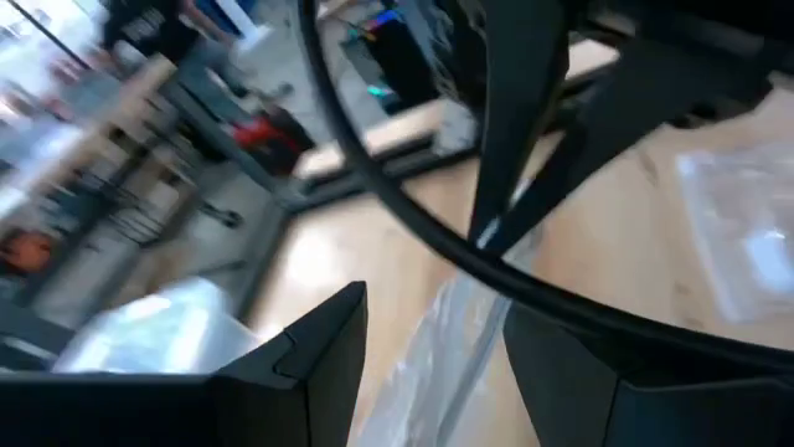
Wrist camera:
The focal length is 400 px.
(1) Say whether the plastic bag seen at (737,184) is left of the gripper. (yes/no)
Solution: no
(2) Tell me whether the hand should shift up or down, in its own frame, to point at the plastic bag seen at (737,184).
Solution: down
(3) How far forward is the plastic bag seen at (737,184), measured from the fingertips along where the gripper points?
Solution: approx. 8.6 inches
